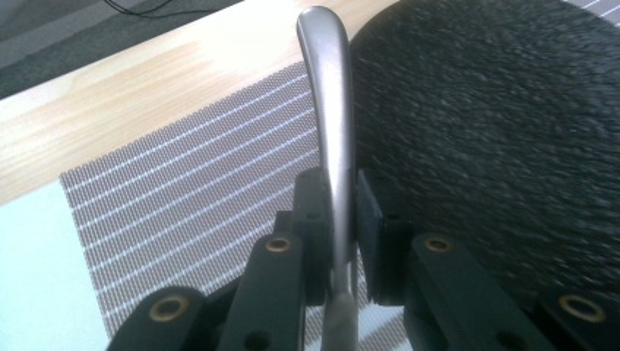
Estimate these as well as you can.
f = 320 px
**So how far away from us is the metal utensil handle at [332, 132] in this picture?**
9.8 centimeters

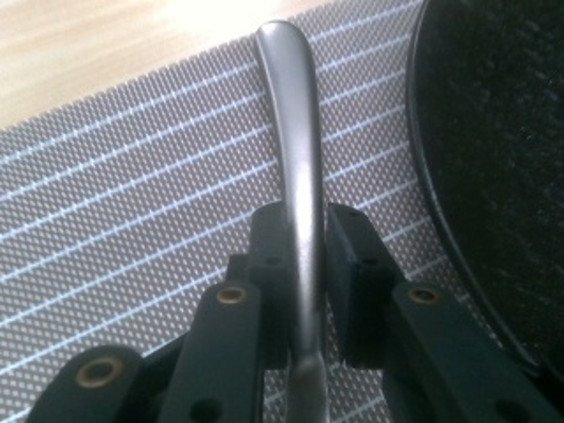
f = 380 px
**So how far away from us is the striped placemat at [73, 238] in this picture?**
11.5 centimeters

